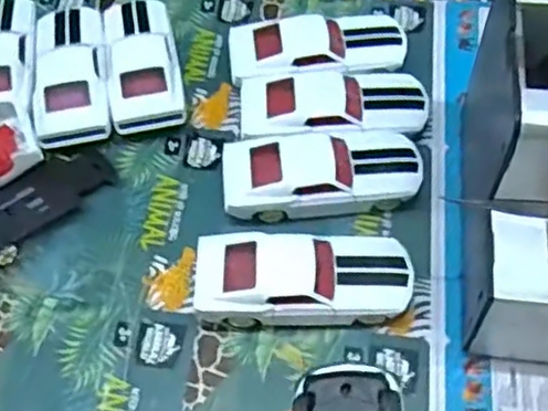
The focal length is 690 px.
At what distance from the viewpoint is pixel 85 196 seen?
473 millimetres

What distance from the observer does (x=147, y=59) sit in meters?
0.502

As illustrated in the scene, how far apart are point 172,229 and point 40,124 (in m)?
0.121

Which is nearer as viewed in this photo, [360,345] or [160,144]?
[360,345]

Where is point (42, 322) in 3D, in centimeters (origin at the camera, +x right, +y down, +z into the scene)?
(-14.6, 7.3, 43.3)

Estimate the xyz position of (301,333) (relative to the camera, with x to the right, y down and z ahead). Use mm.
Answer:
(16, 78, 420)

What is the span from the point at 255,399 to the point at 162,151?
0.630 ft

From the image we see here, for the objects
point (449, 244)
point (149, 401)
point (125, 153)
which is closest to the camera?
point (149, 401)

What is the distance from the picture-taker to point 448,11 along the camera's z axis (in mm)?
550

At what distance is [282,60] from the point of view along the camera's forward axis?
49.5 cm

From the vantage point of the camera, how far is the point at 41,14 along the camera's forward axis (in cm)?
54.7

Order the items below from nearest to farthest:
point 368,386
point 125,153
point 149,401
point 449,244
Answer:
1. point 368,386
2. point 149,401
3. point 449,244
4. point 125,153

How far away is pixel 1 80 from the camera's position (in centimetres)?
50.6

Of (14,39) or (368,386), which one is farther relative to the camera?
(14,39)

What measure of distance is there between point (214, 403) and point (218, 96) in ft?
0.759

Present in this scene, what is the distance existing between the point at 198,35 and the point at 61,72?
0.116 meters

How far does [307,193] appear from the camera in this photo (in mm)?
443

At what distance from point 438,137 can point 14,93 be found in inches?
11.97

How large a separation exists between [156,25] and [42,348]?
256 millimetres

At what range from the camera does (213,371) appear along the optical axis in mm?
410

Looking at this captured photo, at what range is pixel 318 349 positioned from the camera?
415 mm

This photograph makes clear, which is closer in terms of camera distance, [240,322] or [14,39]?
[240,322]

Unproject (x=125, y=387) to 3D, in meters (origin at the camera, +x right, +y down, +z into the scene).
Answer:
(-0.088, 0.108, 0.408)
